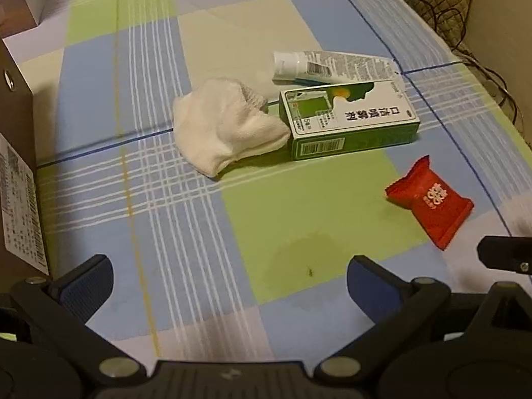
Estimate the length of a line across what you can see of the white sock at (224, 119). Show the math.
Actual size ≈ 7.0 cm
Edge pixels: (207, 79), (242, 159)
Apparent size = √((242 − 207)² + (159 − 79)²) = 87 px
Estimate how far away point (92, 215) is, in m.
0.29
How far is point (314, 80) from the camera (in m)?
0.34
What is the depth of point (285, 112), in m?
0.30
